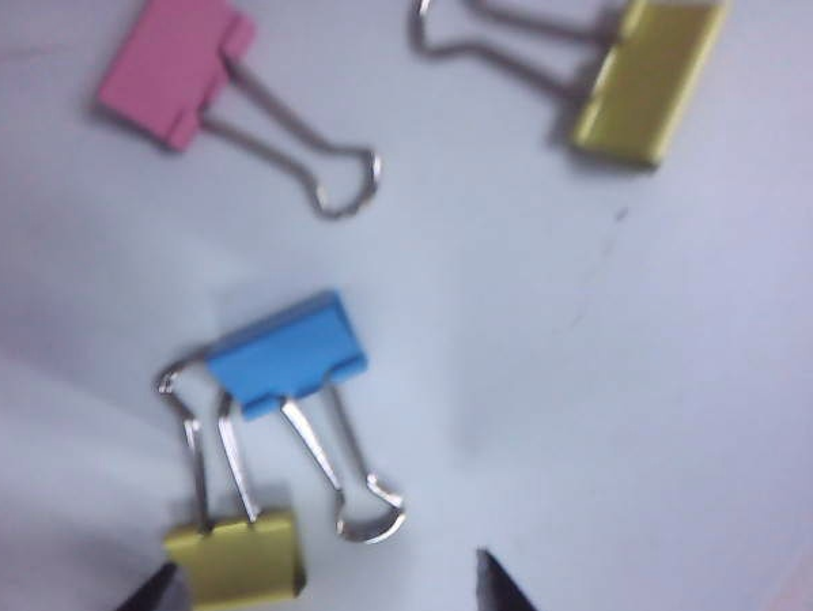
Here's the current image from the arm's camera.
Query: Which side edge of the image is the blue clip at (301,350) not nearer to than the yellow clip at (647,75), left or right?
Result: Right
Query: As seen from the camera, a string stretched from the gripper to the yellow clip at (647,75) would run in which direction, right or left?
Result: Right
